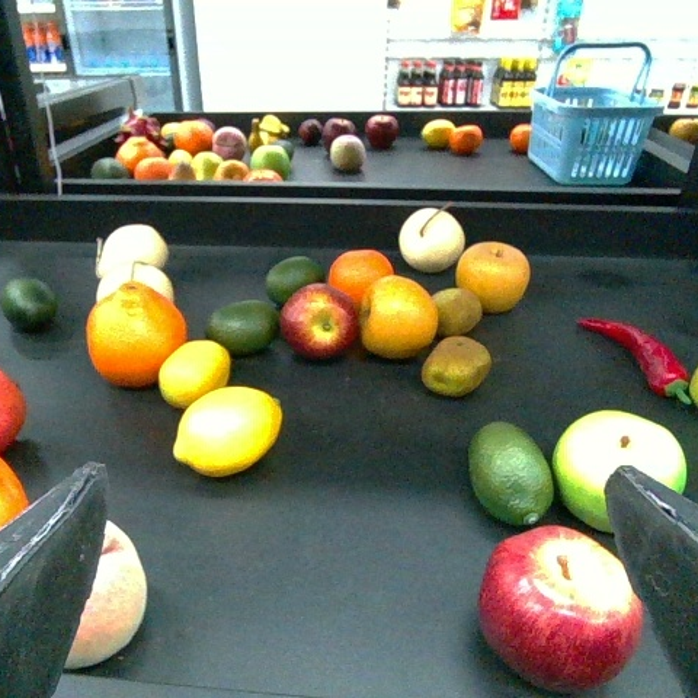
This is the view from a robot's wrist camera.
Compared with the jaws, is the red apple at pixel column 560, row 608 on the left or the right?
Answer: Right, that's it.
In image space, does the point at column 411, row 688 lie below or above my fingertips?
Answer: In the photo, the point at column 411, row 688 is below the fingertips.
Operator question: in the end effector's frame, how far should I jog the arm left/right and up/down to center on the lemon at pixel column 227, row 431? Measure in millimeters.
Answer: Shift 72 mm to the left and 215 mm down.
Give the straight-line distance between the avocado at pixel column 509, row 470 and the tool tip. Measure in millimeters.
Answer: 354 mm, roughly.
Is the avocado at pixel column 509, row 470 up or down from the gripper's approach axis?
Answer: Move the gripper down.
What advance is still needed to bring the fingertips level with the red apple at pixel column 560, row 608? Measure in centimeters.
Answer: Still 11.0 cm.
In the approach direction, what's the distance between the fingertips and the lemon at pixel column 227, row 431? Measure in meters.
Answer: 0.297 m ahead.
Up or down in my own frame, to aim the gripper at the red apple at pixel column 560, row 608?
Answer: Move the gripper down.
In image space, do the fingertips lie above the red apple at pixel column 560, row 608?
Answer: Yes.
